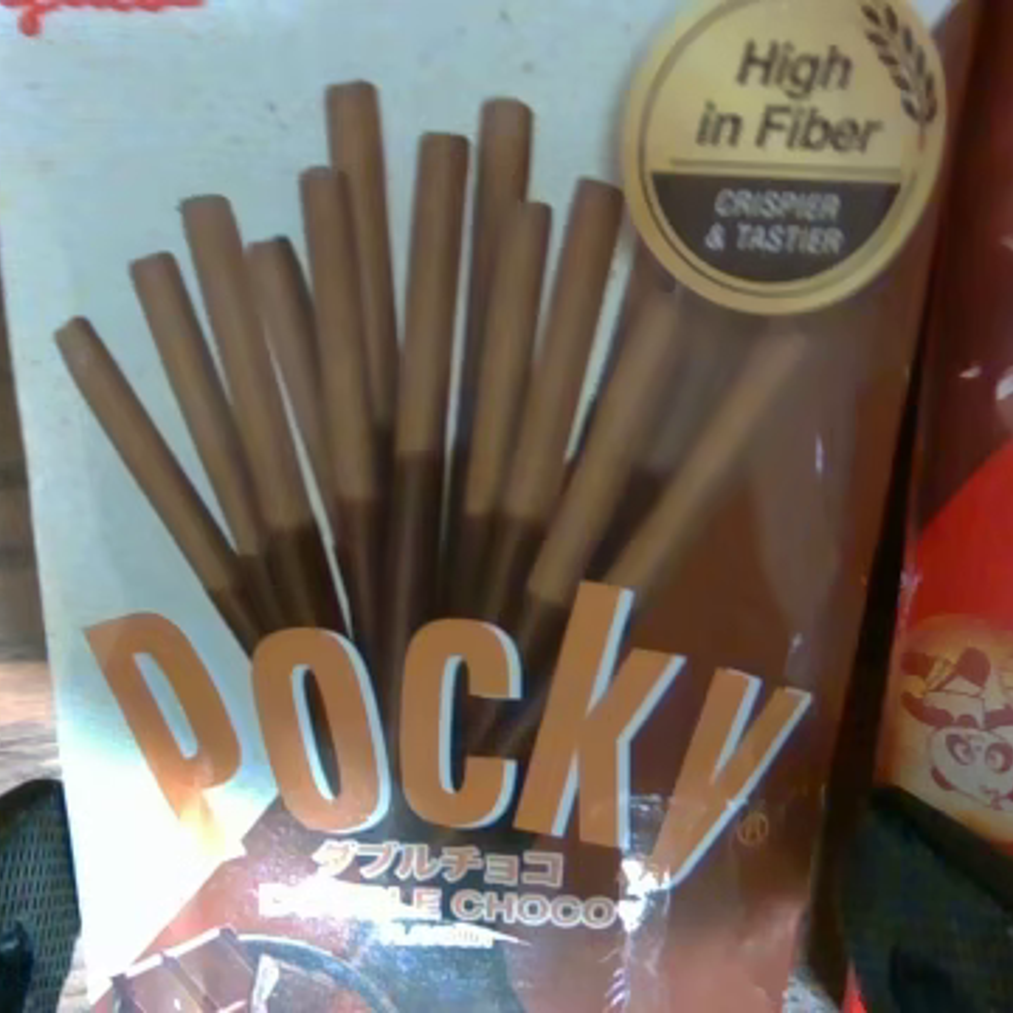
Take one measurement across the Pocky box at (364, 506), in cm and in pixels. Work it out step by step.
Real size ~ 7.1 cm
Endpoints: (35, 506), (876, 506)
Size in the image = 876 - 35 = 841 px
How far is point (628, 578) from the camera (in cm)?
7.6
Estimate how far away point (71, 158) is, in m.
0.07
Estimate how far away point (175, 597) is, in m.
0.08
